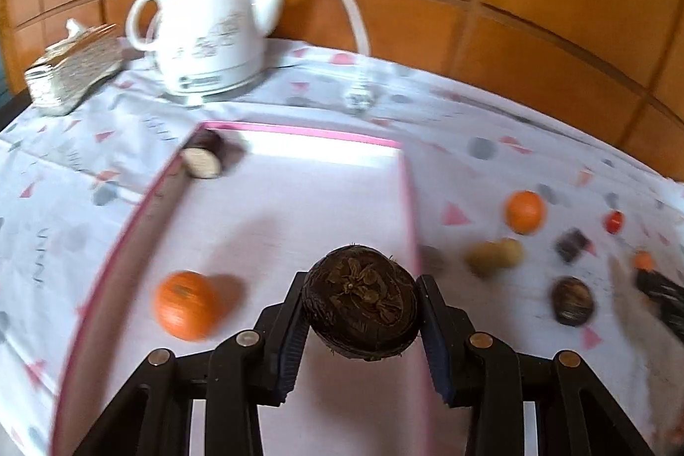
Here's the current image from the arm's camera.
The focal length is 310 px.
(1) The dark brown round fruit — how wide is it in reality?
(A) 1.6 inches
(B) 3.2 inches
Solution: (A)
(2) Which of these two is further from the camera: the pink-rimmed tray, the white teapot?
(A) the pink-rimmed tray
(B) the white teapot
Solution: (B)
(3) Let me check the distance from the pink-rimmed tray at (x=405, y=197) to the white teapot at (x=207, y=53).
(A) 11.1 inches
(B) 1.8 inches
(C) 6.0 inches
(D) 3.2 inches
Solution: (A)
